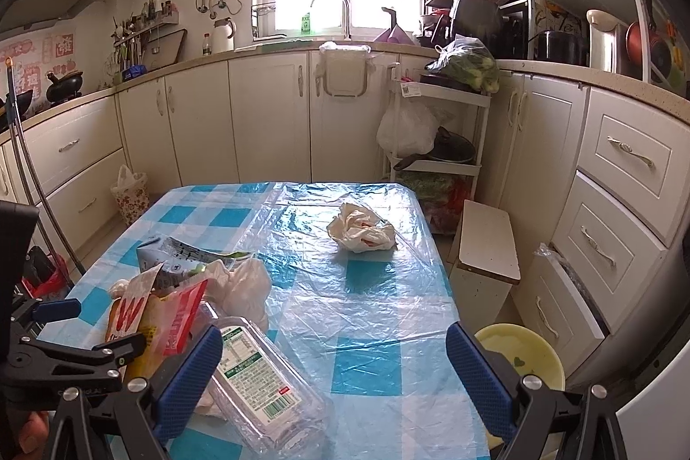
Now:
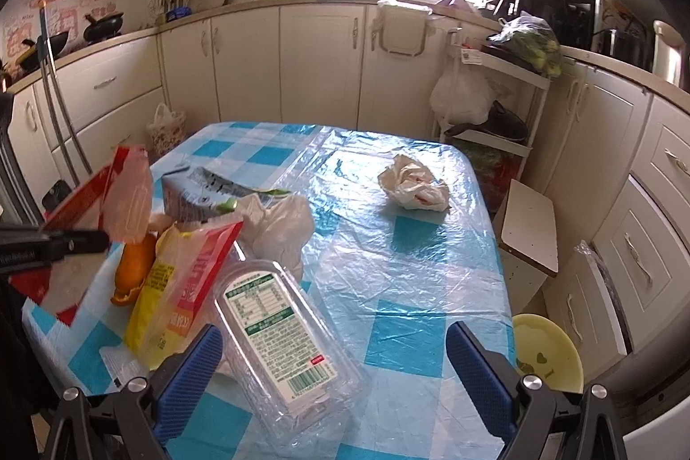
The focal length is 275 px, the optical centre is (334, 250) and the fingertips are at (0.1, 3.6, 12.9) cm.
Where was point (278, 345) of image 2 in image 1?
[252, 382]
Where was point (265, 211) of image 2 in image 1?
[229, 274]
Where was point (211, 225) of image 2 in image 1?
[183, 286]
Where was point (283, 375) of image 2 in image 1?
[259, 405]
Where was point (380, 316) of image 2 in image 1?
[340, 351]
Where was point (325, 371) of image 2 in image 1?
[291, 398]
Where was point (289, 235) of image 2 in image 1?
[251, 293]
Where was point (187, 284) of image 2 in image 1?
[169, 336]
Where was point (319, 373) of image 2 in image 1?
[287, 400]
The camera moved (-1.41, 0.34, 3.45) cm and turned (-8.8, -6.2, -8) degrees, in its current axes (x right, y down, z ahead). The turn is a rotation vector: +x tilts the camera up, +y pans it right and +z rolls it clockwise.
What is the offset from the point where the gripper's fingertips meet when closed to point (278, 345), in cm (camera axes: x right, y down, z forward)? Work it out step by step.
In image 1: (252, 382)
Lens distortion: too large to triangulate
Depth ≈ 12.3 cm
Right of the camera ≈ -2.6 cm
Down from the camera ≈ 4.5 cm
Offset = (right, down, depth) - fingertips = (-2.6, 4.5, 12.3) - (0.1, 3.6, 12.9) = (-2.7, 0.9, -0.6) cm
Between the fingers? maybe
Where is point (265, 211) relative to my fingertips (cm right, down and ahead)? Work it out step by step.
In image 1: (229, 274)
Lens distortion: small
Corrected for the turn = (229, 274) rotated by (8.8, 6.2, 8) degrees = (262, 219)
Disparity in y = 219 - 211 = 8 px, too small to triangulate
Depth ≈ 19.5 cm
Right of the camera = (x - centre x) * depth / focal length = (265 - 334) * 19.5 / 275 = -4.9 cm
Down from the camera = (y - centre y) * depth / focal length = (211 - 250) * 19.5 / 275 = -2.8 cm
Offset = (right, down, depth) - fingertips = (-4.9, -2.8, 19.5) - (0.1, 3.6, 12.9) = (-5.0, -6.4, 6.6) cm
Between the fingers? no
